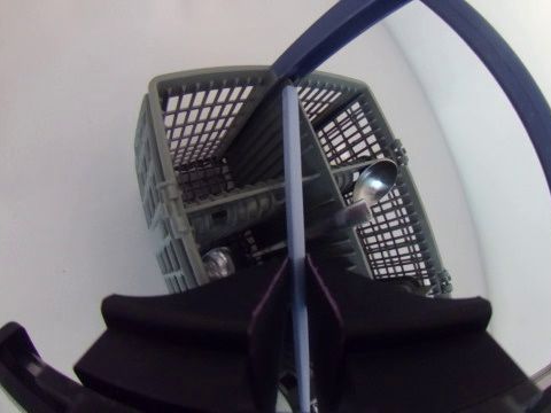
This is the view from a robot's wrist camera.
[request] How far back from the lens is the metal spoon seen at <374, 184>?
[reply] 162 mm
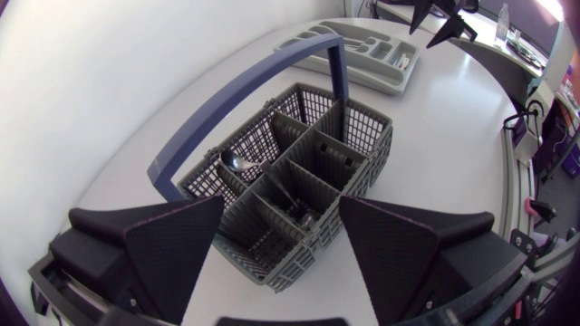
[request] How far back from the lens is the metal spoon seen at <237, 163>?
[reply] 236 mm
